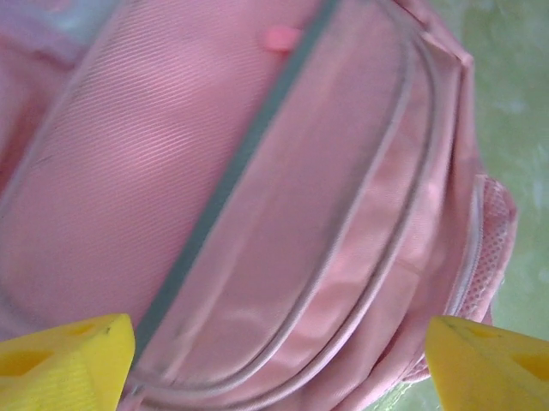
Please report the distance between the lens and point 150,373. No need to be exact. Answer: roughly 14 cm
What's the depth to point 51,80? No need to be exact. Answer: roughly 17 cm
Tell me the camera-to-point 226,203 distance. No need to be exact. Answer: roughly 15 cm
